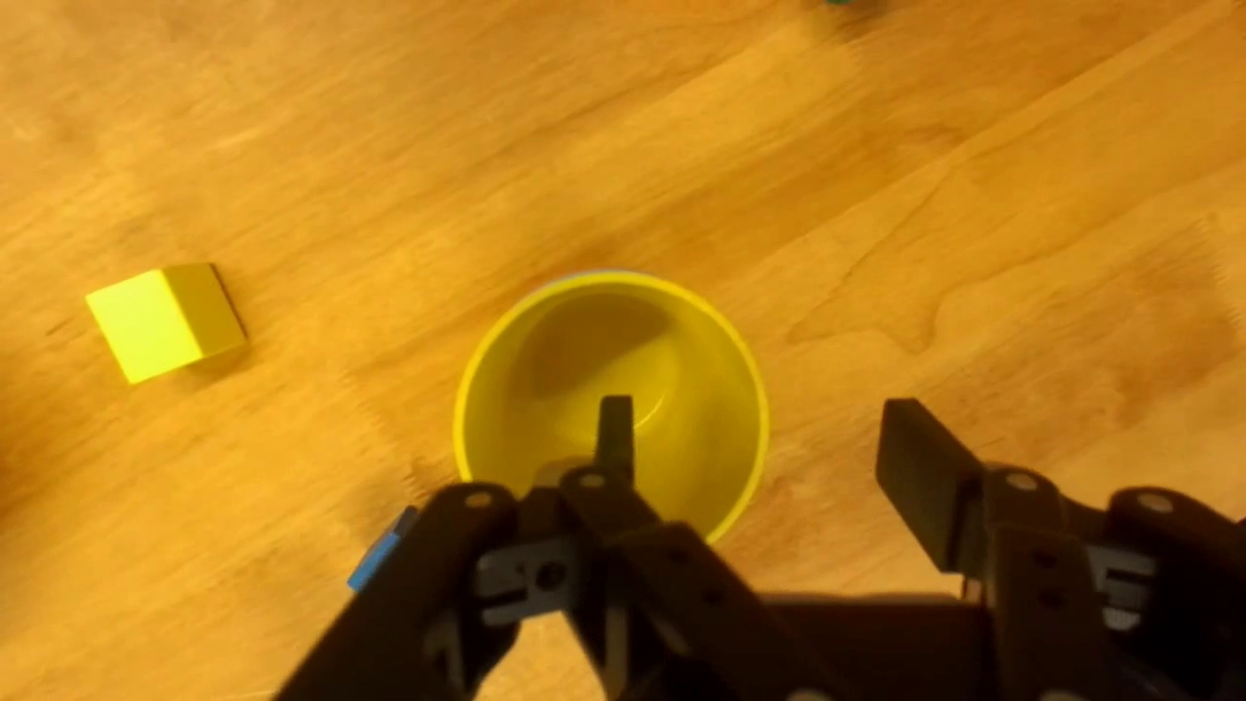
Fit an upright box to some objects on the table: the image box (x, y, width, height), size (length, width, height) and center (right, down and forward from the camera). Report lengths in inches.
- yellow cube: [87, 264, 158, 120]; [1.4, 1.3, 1.2]; [-6.5, -0.5, 10.5] in

